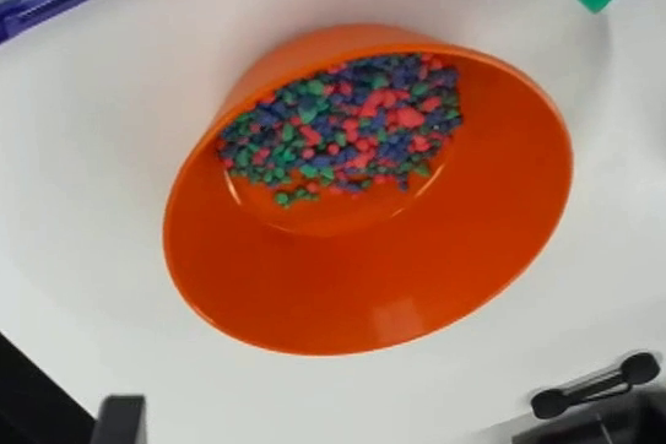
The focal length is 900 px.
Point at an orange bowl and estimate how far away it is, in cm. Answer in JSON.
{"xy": [333, 276], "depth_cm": 46.1}
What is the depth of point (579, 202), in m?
0.485
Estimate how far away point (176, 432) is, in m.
0.602
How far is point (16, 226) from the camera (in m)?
0.446
